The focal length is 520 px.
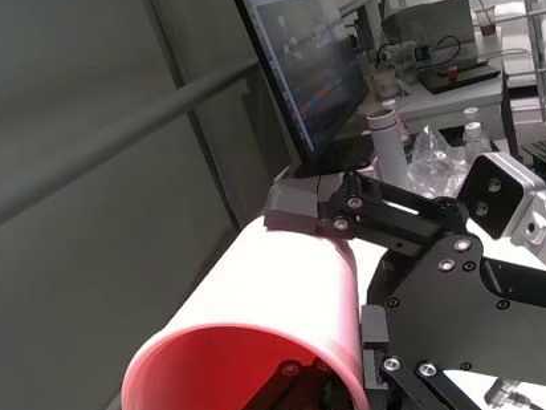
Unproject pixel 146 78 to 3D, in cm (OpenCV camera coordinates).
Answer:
(-29.9, -30.1, 125.5)

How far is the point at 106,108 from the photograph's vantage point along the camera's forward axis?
112.9cm

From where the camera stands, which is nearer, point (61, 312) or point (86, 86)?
point (61, 312)

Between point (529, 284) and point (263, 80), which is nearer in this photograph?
point (529, 284)

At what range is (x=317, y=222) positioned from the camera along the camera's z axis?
18.0 centimetres

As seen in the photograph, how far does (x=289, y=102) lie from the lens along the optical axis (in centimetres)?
99.8

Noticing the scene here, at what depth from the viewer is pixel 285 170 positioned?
1366 millimetres

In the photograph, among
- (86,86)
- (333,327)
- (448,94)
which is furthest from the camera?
(448,94)

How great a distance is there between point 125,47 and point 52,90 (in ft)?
0.835

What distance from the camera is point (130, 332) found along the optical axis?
110.9 centimetres

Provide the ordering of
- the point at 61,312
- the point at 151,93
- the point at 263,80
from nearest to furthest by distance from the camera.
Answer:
1. the point at 61,312
2. the point at 151,93
3. the point at 263,80

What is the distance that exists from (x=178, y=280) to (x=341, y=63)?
0.712 m

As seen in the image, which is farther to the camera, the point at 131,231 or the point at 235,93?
the point at 235,93

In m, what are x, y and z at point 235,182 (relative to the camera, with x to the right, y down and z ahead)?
(-0.107, -0.067, 1.532)

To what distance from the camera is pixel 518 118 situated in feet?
9.950

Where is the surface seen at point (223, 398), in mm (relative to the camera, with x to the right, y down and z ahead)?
(-16, 64, 179)

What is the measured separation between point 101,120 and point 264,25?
0.399 metres

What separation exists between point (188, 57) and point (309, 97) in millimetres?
477

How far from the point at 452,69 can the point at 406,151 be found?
0.573 metres

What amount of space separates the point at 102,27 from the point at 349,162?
627mm

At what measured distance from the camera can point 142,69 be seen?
1249mm

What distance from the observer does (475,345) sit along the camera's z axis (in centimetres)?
19.7

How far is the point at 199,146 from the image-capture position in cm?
141.5
